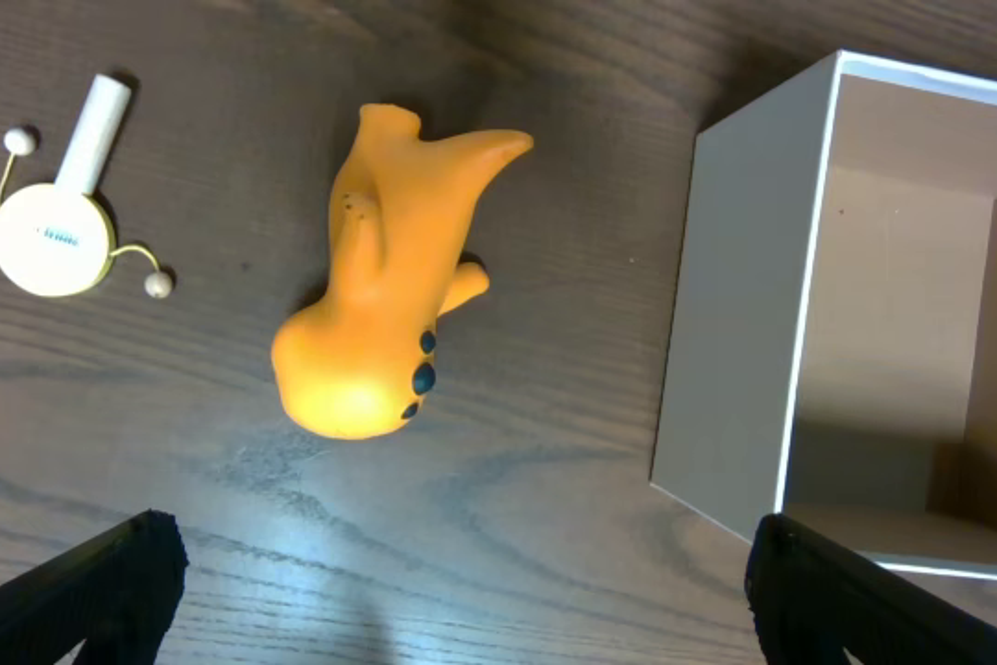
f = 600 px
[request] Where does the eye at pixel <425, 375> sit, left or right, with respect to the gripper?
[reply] Left.
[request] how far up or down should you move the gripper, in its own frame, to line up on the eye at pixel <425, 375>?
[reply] 2.0in down.
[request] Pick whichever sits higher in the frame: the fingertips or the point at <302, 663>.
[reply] The fingertips.
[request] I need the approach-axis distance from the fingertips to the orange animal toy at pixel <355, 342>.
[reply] 5.4in.
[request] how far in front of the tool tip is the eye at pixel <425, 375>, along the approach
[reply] 5.5in.
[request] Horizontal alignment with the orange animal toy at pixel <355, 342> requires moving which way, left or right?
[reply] Left.
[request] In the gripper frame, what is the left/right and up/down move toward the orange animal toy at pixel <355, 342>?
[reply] 1.5in left / 1.3in down.
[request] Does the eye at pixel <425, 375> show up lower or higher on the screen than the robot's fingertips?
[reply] Higher.
